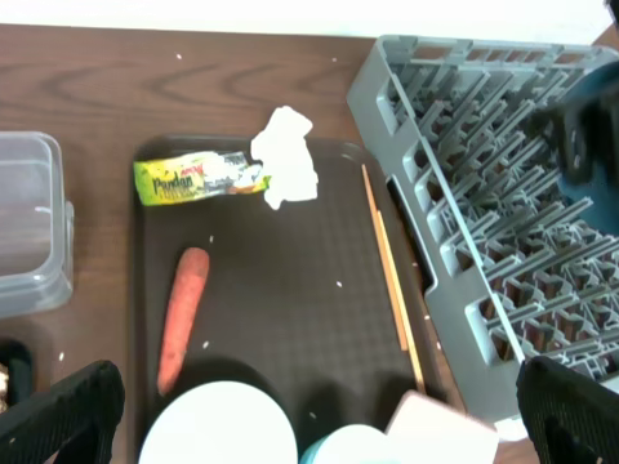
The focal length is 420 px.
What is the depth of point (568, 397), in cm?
7.8
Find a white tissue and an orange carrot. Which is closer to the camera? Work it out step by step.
White tissue: pixel (280, 143), depth ≈ 50.3 cm
Orange carrot: pixel (194, 264), depth ≈ 40.1 cm
Comparison: 40.1 < 50.3
Closer: orange carrot
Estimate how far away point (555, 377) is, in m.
0.083
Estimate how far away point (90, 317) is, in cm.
38.2
